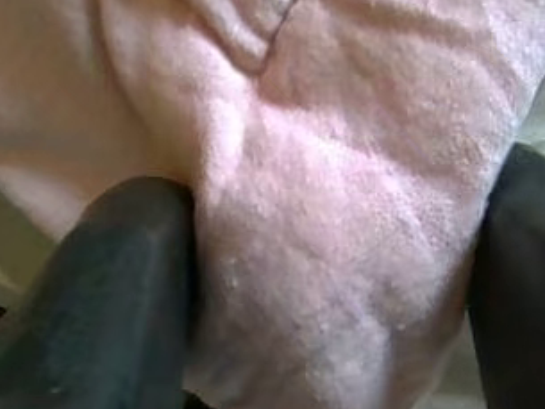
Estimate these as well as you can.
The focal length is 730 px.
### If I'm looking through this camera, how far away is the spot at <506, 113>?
Approximately 8.1 cm

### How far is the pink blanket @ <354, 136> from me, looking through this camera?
Approximately 8.2 cm

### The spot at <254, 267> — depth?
Approximately 8.1 cm

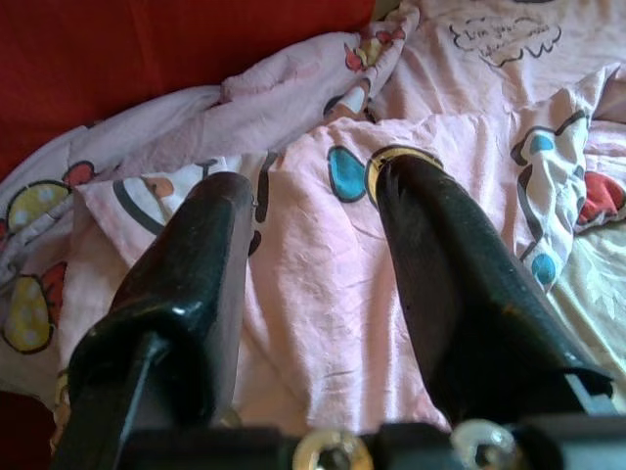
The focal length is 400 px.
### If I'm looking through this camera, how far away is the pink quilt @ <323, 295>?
Approximately 30.4 cm

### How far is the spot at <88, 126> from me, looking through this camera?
Approximately 42.2 cm

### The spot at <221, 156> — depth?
Approximately 37.3 cm

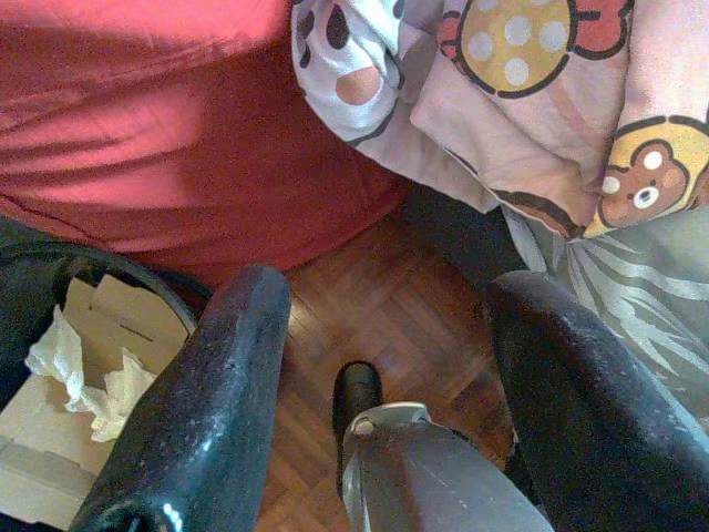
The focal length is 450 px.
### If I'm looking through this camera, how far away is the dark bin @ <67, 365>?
Approximately 49.8 cm

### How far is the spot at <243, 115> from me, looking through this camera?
Approximately 31.2 cm

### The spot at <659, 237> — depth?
Approximately 29.6 cm

